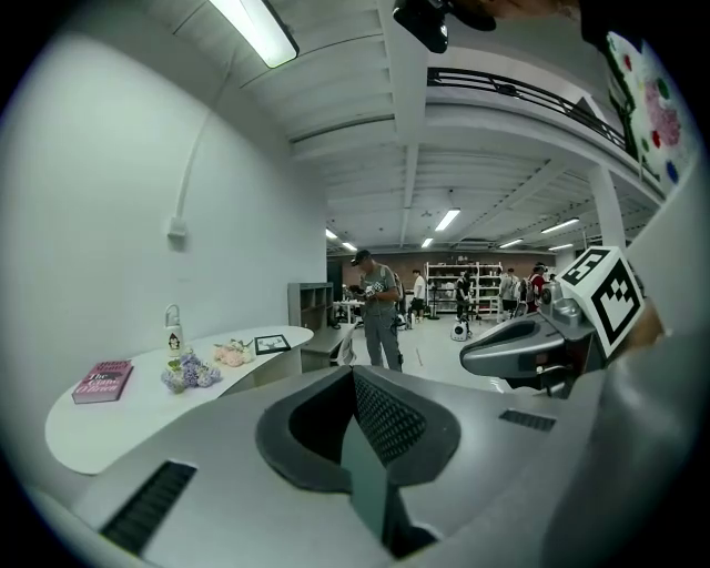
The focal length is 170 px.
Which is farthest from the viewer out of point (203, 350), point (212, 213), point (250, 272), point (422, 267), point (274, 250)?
point (422, 267)

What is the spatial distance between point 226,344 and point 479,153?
9.443 feet

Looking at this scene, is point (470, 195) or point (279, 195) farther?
point (470, 195)

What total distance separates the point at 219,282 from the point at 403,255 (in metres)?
4.83

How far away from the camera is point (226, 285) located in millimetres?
893

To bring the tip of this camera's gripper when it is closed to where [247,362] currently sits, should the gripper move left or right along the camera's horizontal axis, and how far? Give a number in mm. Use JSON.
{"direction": "left", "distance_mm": 393}

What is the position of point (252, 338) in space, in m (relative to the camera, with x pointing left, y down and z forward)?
(0.516, 0.277, 0.768)

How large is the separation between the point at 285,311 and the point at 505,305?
219.49 inches

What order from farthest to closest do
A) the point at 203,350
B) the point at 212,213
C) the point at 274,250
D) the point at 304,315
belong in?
the point at 304,315, the point at 274,250, the point at 212,213, the point at 203,350

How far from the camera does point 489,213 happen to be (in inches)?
117.82

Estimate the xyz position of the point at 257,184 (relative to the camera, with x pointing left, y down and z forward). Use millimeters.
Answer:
(738, -794, 1092)

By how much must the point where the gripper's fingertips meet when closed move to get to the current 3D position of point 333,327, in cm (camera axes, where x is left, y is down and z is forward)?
(25.8, 51.1, 206.7)

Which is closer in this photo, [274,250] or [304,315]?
[274,250]

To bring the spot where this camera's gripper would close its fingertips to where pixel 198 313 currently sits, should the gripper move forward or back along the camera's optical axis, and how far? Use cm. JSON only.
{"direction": "forward", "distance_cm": 58.9}

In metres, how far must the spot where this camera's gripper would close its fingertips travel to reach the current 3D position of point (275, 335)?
0.85

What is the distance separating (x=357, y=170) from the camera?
2.08 metres

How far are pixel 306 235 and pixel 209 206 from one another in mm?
1186

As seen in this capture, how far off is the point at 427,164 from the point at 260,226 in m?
2.20

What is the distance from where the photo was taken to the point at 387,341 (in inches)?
72.96

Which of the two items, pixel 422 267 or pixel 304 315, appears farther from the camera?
pixel 422 267

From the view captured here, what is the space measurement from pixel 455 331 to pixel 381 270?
2.65 meters

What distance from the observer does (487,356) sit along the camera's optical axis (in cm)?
13.0

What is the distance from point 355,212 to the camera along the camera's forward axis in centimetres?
345.3

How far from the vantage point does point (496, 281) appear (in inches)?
173.90

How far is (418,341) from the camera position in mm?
3461

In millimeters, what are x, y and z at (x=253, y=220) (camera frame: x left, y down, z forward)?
(732, -487, 1090)

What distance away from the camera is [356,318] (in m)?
4.65
